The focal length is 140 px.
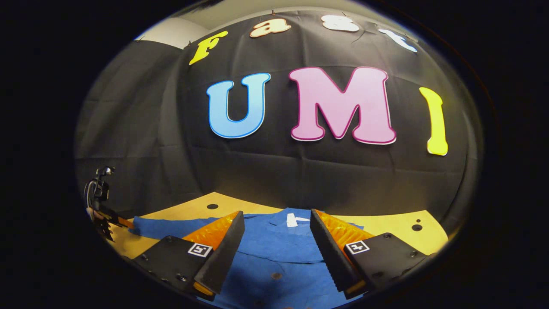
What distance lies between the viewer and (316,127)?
1.361 ft

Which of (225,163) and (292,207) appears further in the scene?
(225,163)

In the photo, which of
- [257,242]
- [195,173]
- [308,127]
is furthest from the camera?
[195,173]

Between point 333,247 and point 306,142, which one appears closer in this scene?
point 333,247

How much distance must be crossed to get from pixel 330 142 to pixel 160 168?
881mm

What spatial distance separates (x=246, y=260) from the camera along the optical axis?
0.212m

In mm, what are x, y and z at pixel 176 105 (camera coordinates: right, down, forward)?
(-603, -346, 644)

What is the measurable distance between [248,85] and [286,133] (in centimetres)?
27.5

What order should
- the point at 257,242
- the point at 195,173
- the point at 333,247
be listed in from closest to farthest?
1. the point at 333,247
2. the point at 257,242
3. the point at 195,173

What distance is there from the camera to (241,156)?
549 mm

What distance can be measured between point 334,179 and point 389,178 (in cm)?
20.7

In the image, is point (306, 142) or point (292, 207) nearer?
point (306, 142)

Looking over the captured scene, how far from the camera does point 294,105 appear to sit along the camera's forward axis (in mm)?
432

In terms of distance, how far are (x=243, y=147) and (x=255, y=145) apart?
54 millimetres

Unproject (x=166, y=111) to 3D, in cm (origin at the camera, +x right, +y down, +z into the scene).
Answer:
(-65.9, -30.5, 61.3)

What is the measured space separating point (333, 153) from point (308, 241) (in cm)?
30.7

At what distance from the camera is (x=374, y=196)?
0.376 m

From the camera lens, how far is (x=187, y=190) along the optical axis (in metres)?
0.715

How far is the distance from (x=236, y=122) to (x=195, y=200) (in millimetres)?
452

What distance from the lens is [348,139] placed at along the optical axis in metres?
0.381

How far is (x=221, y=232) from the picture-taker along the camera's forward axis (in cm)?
9.2

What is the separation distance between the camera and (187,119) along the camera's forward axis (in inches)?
24.78

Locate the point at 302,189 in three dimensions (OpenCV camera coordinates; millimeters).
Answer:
(103, 147, 484)
